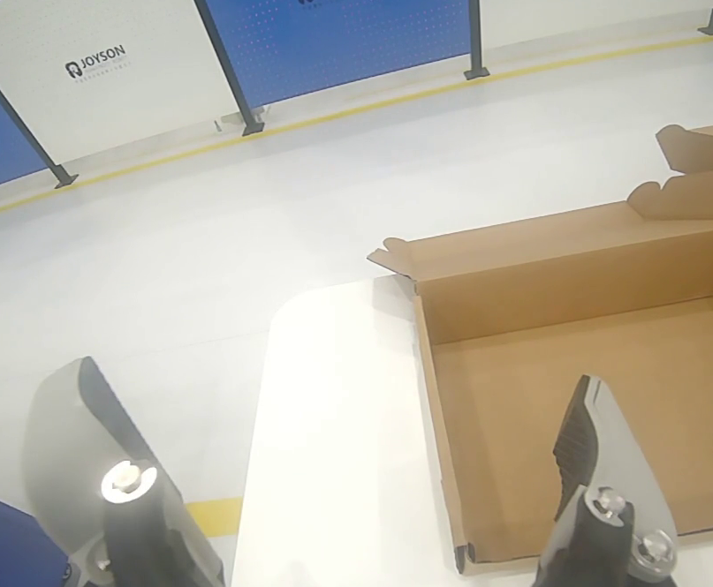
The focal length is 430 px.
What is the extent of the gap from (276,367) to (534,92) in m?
2.699

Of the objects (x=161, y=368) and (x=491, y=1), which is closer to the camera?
(x=161, y=368)

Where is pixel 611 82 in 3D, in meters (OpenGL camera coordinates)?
(1.428, 1.183, -2.430)

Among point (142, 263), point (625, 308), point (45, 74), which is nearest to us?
point (625, 308)

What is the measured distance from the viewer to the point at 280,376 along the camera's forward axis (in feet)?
1.397

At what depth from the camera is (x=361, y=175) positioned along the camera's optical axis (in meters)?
2.318

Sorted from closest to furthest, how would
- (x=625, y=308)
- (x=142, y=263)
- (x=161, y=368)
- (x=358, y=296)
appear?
1. (x=625, y=308)
2. (x=358, y=296)
3. (x=161, y=368)
4. (x=142, y=263)

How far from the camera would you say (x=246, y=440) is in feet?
4.197

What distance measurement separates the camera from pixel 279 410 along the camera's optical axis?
394 mm

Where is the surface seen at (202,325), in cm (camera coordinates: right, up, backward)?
(-62.7, -13.0, -174.0)

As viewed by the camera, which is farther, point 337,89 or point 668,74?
point 337,89

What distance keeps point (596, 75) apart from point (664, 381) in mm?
2833

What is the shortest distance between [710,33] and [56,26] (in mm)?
4081

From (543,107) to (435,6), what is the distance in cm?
95.2

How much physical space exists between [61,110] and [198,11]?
1.248m

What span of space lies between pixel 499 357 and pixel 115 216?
9.544 feet

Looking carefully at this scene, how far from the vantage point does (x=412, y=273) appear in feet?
1.324

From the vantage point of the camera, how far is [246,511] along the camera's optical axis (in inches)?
12.71

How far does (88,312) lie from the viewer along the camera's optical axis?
2018mm

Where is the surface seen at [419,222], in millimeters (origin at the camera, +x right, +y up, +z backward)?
(273, 302, -1884)

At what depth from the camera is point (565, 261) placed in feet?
1.203

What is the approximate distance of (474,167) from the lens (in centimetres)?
210.5

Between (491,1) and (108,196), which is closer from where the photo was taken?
(491,1)
